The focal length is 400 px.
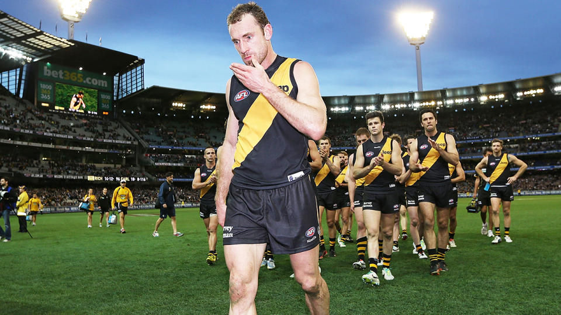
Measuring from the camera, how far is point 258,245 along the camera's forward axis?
116 inches

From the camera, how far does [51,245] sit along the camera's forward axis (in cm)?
1272

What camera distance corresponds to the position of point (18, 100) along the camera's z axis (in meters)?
55.0

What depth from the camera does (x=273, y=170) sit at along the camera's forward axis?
2.96 meters

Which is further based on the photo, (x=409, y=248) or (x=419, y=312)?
(x=409, y=248)

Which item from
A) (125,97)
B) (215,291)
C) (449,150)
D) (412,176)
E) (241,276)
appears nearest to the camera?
(241,276)

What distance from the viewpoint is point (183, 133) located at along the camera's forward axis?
225 feet

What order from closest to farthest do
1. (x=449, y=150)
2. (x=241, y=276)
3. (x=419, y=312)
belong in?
(x=241, y=276) < (x=419, y=312) < (x=449, y=150)

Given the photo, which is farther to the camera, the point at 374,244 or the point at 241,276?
the point at 374,244

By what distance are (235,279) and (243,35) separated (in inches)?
69.2

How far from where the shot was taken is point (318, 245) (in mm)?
3100

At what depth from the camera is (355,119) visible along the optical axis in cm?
7262

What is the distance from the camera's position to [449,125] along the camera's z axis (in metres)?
68.4

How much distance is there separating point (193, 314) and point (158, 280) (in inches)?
96.3

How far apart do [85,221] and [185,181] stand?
39.2 m

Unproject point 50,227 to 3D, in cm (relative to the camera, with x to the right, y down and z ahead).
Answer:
(-1182, 359, 2080)

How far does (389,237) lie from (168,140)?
61.5 meters

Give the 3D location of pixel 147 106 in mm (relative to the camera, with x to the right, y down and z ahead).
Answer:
(-21632, -8320, 65812)

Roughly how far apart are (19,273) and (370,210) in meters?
6.94

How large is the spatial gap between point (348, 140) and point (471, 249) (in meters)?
59.6

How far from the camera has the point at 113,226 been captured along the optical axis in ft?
68.9

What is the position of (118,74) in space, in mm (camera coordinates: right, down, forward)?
(-25183, -12932, 62812)

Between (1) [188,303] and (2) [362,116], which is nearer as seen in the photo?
(1) [188,303]
